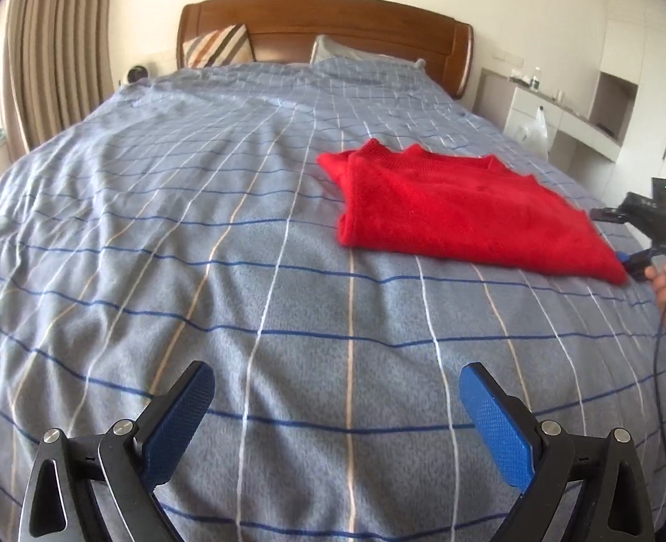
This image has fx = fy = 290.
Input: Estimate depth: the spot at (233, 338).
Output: Its depth is about 5.9 in.
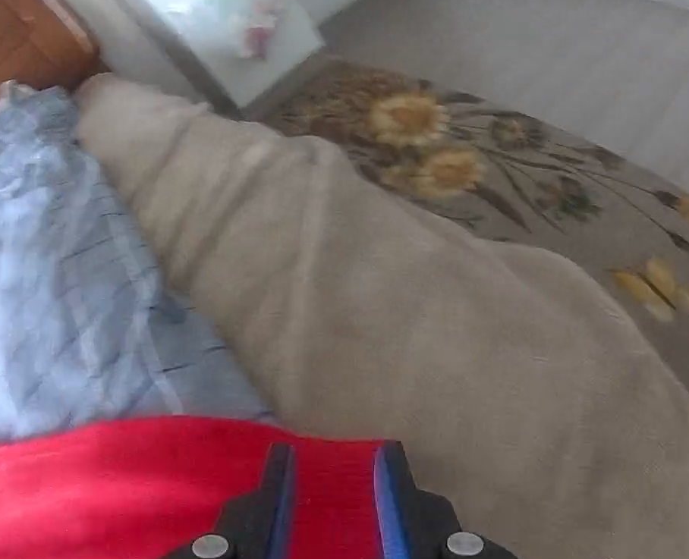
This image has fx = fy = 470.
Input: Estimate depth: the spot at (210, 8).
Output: Its depth is about 49.6 in.
